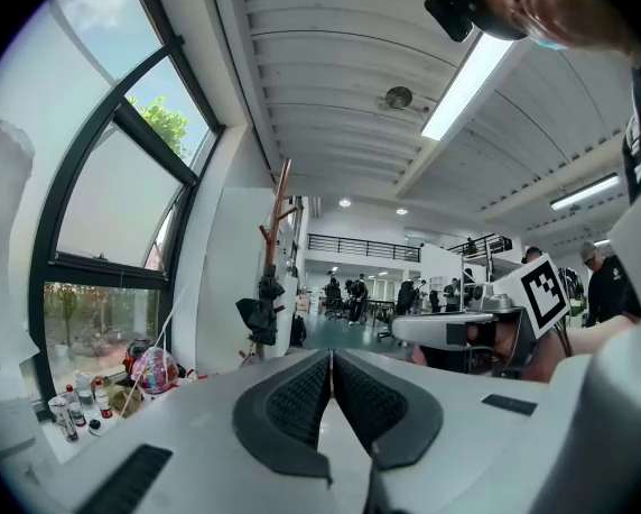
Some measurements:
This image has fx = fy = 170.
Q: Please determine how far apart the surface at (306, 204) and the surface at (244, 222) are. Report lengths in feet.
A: About 11.0 feet.
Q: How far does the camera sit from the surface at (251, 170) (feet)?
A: About 5.4 feet.
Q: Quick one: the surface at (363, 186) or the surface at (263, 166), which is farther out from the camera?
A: The surface at (363, 186).
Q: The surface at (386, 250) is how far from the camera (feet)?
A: About 13.9 feet.
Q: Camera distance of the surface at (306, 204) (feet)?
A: About 14.1 feet.
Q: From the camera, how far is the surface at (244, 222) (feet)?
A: About 3.7 feet.
